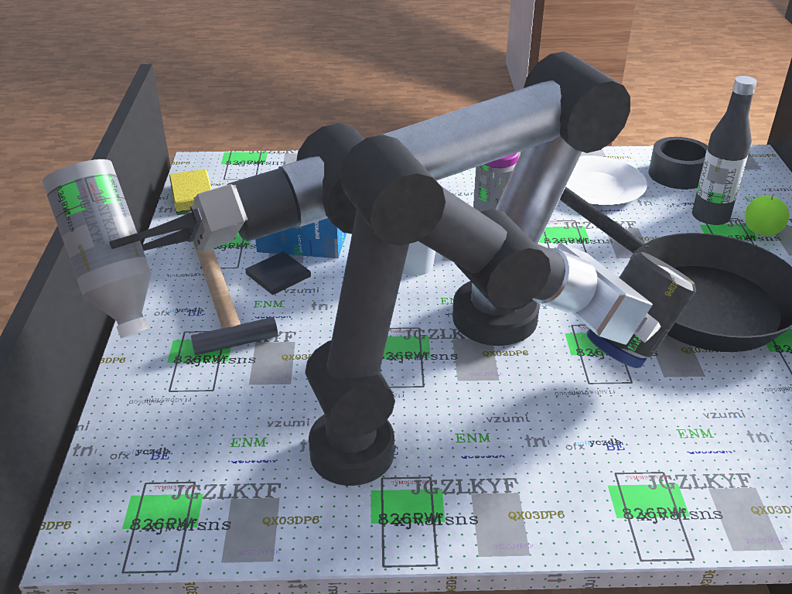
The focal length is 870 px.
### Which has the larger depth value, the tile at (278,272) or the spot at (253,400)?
the tile at (278,272)

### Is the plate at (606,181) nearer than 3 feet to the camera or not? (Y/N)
N

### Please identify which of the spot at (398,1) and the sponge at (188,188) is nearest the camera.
the sponge at (188,188)

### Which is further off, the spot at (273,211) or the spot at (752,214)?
the spot at (752,214)

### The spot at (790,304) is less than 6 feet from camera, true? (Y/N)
Y

